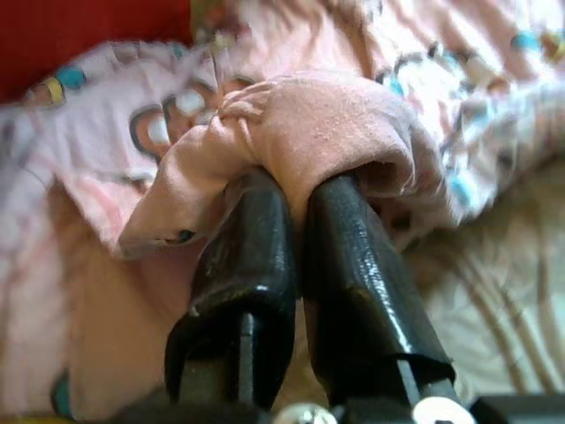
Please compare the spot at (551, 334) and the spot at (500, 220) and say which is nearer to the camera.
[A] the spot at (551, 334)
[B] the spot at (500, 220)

A

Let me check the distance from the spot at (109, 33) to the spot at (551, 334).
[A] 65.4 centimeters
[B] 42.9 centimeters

A

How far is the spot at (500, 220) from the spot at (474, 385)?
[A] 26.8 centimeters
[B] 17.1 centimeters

B

